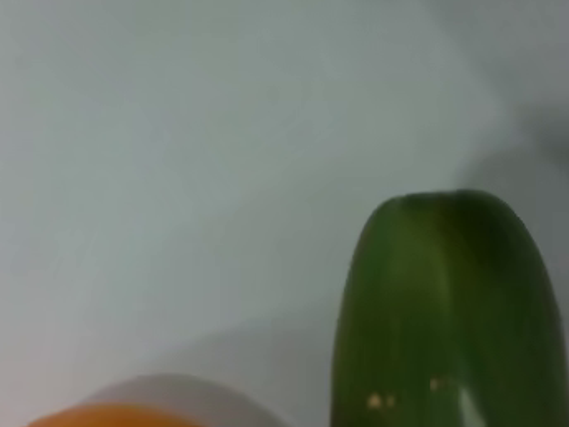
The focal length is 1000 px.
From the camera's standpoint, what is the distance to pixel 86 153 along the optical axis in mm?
241

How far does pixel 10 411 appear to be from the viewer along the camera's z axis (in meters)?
0.231

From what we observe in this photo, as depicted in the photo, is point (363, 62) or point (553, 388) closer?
point (553, 388)

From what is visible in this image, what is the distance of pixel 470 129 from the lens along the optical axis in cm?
23.6

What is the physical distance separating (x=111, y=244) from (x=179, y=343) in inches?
1.13

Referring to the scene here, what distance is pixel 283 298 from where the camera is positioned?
232 millimetres

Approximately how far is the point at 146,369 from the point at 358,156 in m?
0.070

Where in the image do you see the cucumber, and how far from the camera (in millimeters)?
(459, 404), 176 millimeters

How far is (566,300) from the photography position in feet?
0.752

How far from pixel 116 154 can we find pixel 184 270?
0.033m

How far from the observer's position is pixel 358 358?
7.58 inches

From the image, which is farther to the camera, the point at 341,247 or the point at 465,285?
the point at 341,247

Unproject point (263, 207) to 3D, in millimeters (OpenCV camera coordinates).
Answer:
(-5, -1, 236)

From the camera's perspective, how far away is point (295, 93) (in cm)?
24.0

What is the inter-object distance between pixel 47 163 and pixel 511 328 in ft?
0.391

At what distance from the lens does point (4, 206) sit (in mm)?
240

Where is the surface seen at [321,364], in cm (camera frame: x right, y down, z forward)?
(0.8, 3.4, 22.8)
